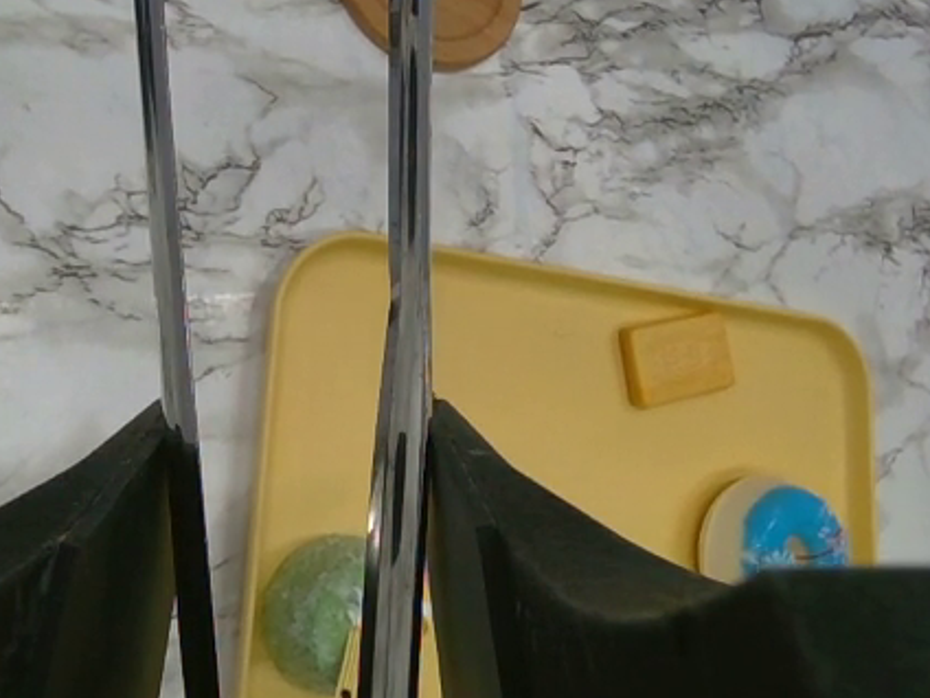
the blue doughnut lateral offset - right: 19.8 centimeters
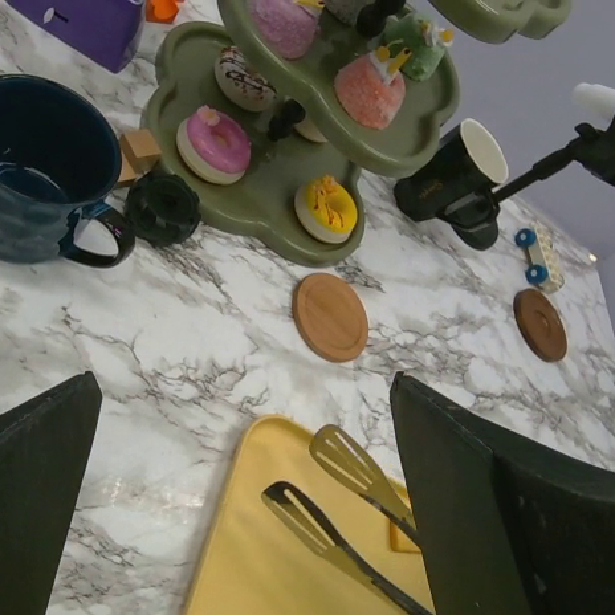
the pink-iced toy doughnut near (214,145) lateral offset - left: 3.8 centimeters
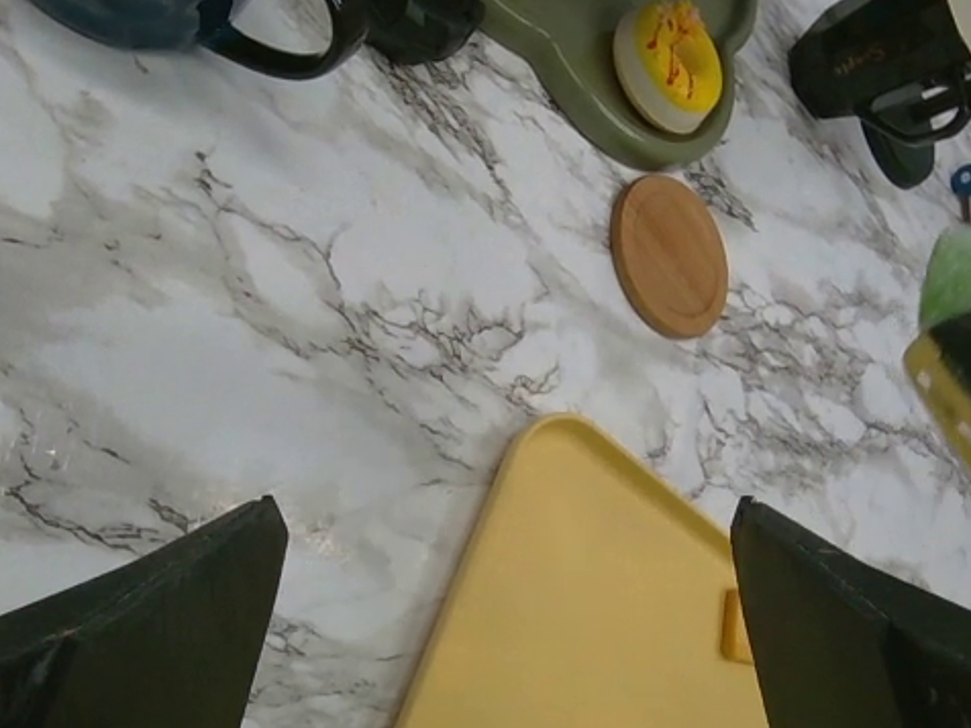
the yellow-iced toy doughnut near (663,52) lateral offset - right: 7.0 centimeters
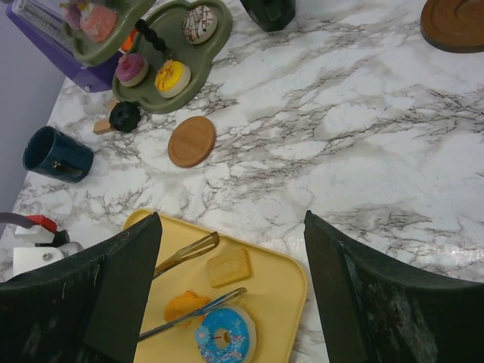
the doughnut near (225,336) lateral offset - left: 1.4 centimeters
